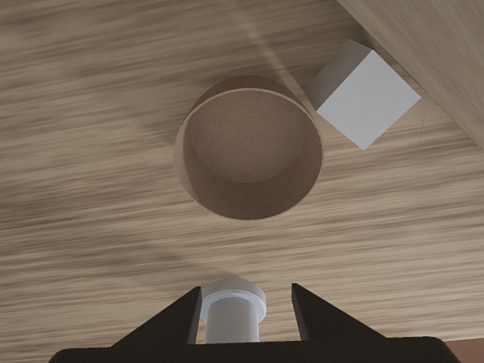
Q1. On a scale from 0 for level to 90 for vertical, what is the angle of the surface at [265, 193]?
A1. 84 deg.

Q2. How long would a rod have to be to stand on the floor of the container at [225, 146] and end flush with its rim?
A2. 5.4 cm.

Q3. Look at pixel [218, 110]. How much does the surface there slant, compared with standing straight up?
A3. 90 deg.

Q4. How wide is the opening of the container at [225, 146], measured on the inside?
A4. 11.4 cm.

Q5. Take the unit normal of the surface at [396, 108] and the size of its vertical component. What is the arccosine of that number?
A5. 0 deg.

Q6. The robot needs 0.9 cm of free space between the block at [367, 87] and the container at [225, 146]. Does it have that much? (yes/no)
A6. No.

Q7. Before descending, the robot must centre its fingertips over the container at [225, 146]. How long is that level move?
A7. 0.3 cm.

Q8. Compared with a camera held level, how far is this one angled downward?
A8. 57 deg.

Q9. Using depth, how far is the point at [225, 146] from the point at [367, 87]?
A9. 13.2 cm.

